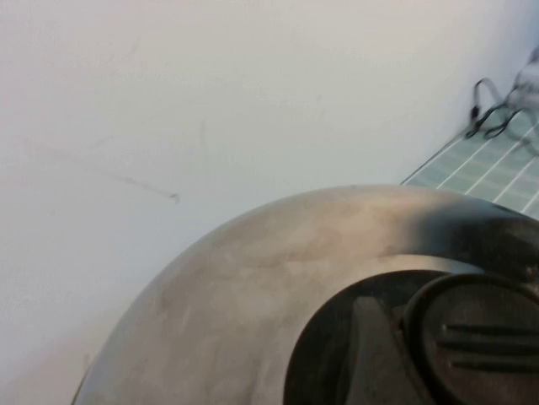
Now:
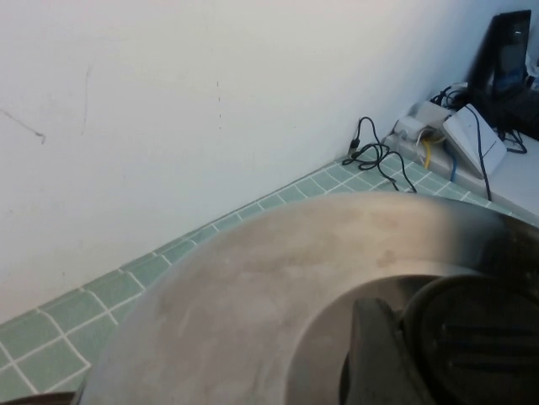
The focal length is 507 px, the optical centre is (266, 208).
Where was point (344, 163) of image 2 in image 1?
[467, 136]
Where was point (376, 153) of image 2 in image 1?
[502, 115]
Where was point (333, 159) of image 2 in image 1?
[456, 135]
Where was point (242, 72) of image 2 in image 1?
[336, 81]
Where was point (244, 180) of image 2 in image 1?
[364, 182]
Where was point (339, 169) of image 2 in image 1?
[463, 144]
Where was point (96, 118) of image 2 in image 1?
[215, 166]
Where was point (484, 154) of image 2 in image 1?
out of view
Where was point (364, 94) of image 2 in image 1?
[472, 59]
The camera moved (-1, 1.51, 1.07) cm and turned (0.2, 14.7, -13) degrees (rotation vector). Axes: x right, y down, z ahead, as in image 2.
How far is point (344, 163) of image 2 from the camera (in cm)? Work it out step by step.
Same point in image 1: (467, 136)
Lens distortion: small
Corrected for the turn = (467, 136) rotated by (-0.2, -14.7, 13) degrees = (338, 172)
Shift in y = 172 − 163 = 9 px, too small to triangulate
Estimated depth ≈ 88.1 cm
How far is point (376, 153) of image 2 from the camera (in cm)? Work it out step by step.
Same point in image 1: (502, 115)
Lens distortion: small
Corrected for the turn = (502, 115) rotated by (-0.2, -14.7, 13) degrees = (372, 161)
Shift in y = 161 − 153 = 8 px, too small to triangulate
Estimated depth ≈ 94.2 cm
